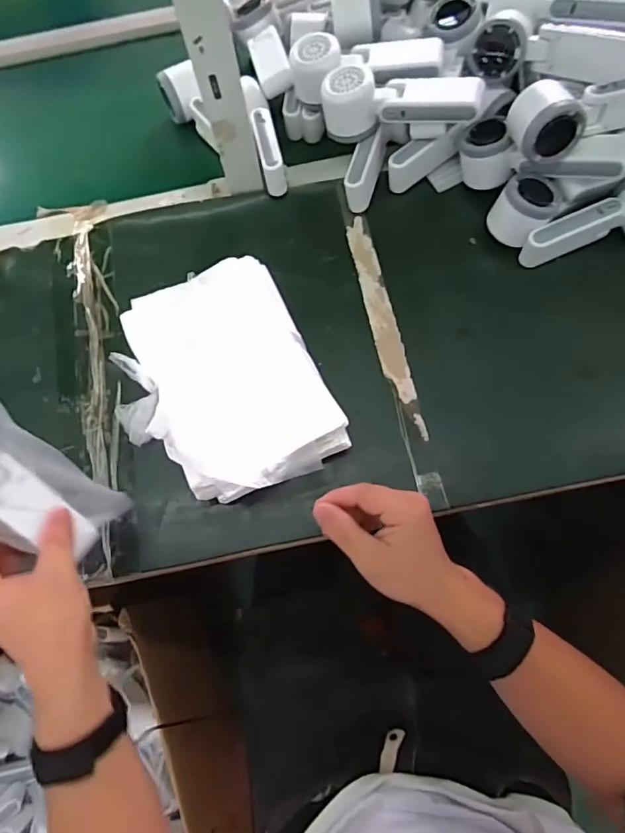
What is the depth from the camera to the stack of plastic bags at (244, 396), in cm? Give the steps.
Opposite edges: (162, 289), (267, 487)
True span across the view ≈ 22.2 cm
Span in pixels = √((267 − 162)² + (487 − 289)²) = 224 px
Focal length ≈ 490 px
Distance = focal length × true span / span in pixels = 490 × 22.2 / 224 = 48.6 cm
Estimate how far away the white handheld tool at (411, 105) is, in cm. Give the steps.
Opposite edges: (321, 103), (481, 103)
True span across the view ≈ 17.2 cm
Span in pixels = 481 − 321 = 160 px
Distance = focal length × true span / span in pixels = 490 × 17.2 / 160 = 52.7 cm
